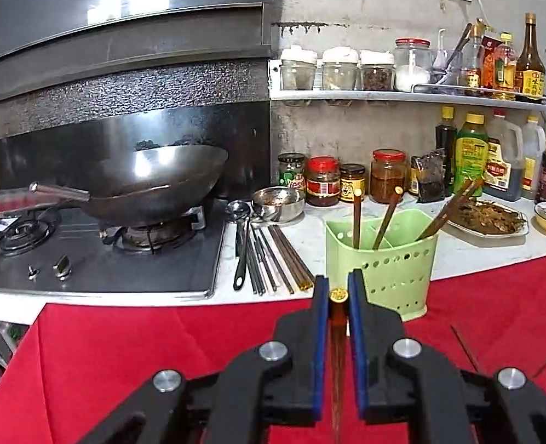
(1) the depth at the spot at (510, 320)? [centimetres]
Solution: 38.8
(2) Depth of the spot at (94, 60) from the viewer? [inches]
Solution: 27.8
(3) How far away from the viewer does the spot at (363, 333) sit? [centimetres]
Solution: 8.4
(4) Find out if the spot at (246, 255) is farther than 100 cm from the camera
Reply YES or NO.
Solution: NO.
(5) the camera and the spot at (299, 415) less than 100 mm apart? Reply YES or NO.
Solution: YES.
